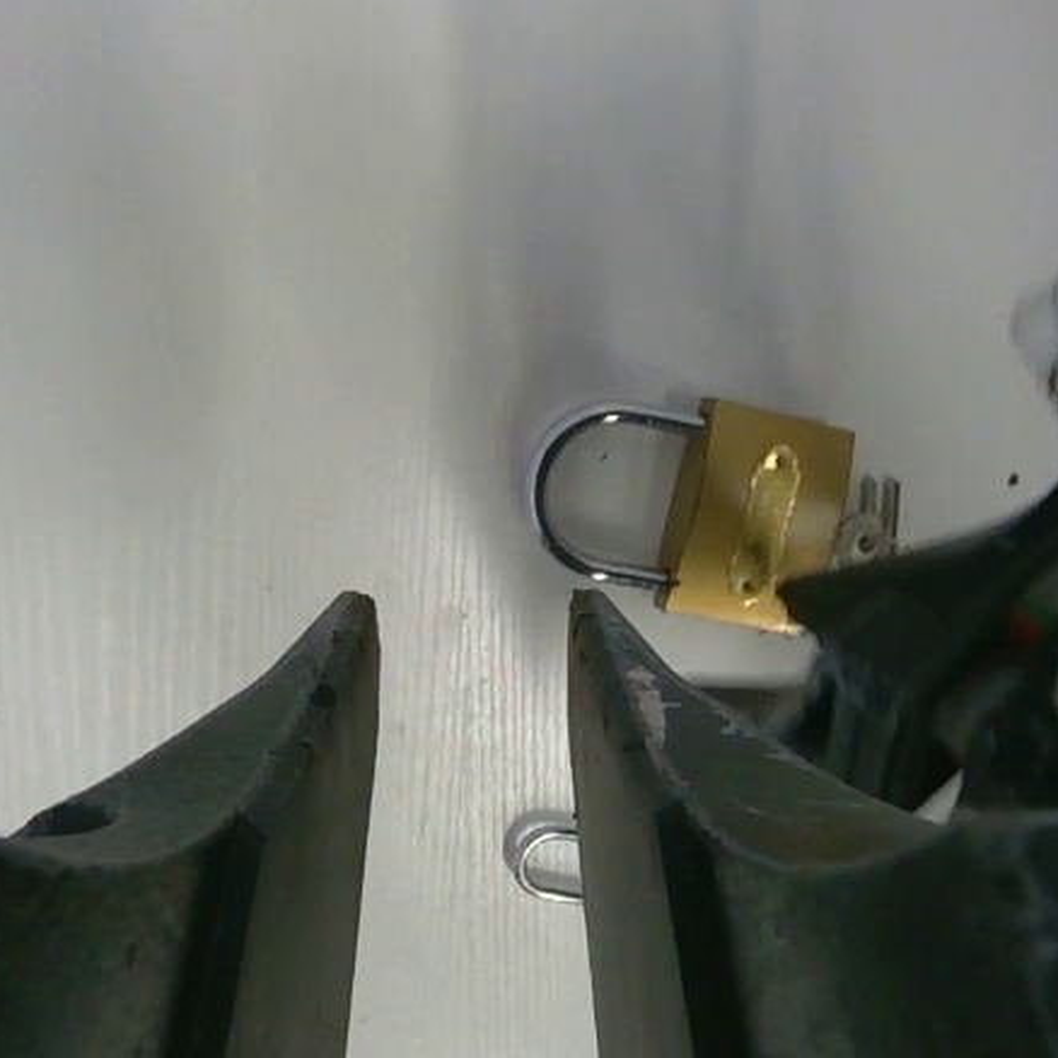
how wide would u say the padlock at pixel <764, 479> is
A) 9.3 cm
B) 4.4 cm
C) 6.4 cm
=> C)
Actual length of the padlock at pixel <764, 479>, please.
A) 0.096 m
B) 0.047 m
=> A)
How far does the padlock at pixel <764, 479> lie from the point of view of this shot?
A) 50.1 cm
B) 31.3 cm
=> B)
